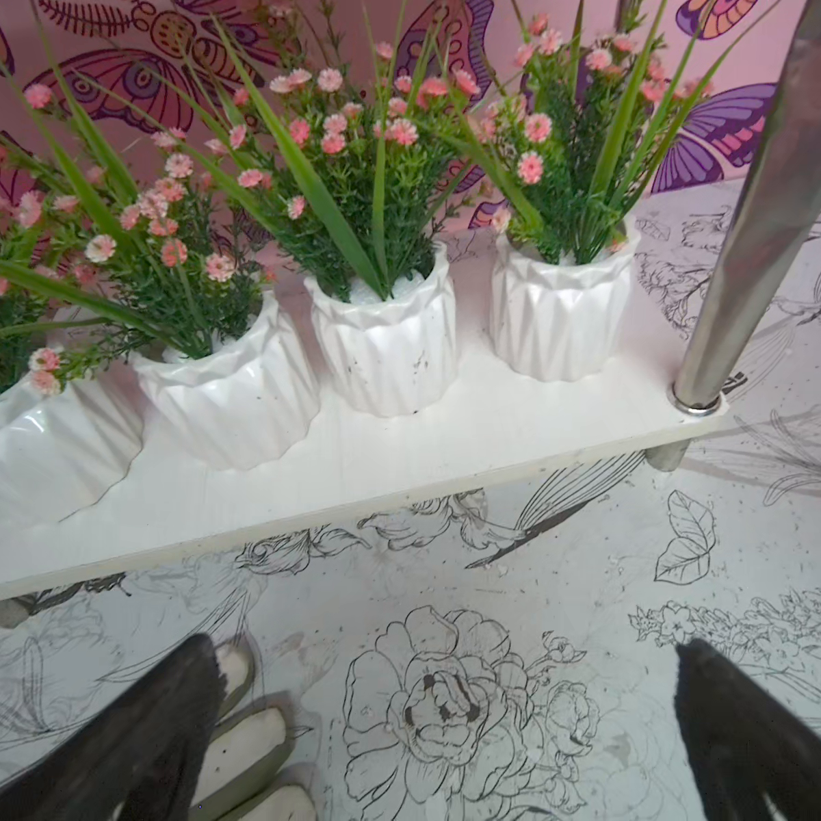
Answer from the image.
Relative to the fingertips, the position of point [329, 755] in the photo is lower.
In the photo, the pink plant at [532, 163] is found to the right of the gripper.
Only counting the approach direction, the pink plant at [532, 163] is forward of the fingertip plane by 0.140 meters.
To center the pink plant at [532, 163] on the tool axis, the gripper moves 0.032 meters to the right and 0.084 meters up.
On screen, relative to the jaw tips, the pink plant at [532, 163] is higher.
